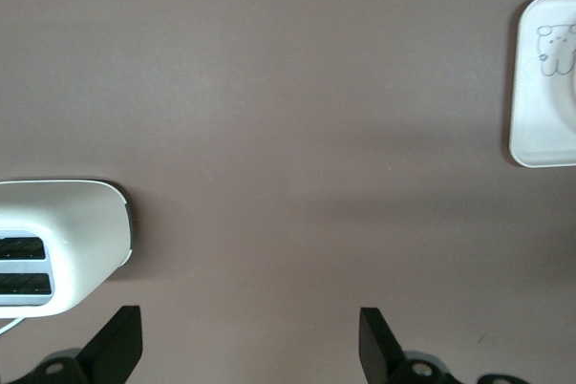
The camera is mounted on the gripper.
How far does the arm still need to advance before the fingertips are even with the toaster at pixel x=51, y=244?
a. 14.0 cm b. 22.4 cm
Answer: b.
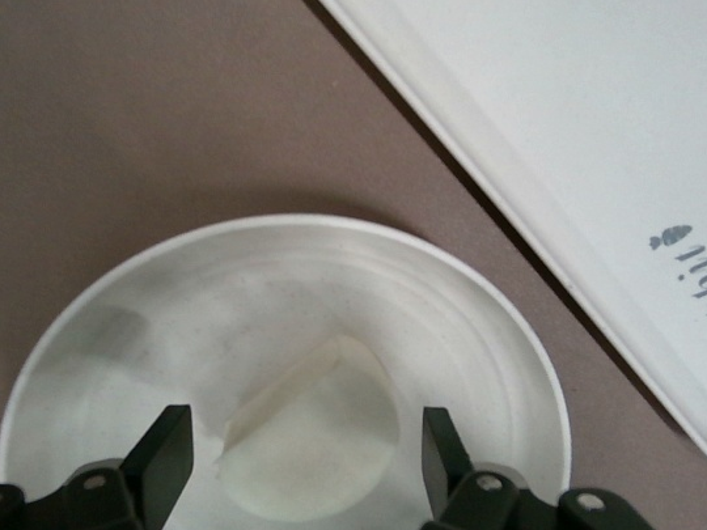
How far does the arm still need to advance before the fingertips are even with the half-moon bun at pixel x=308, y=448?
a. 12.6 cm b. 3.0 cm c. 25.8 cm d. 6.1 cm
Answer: b.
